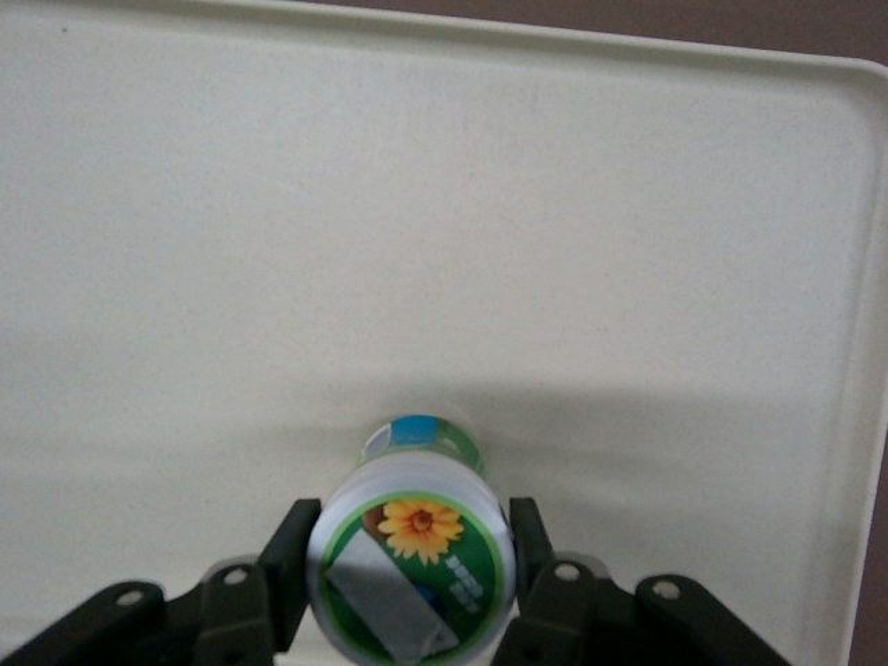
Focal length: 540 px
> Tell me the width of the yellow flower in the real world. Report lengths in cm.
1.8cm
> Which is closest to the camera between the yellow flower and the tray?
the yellow flower
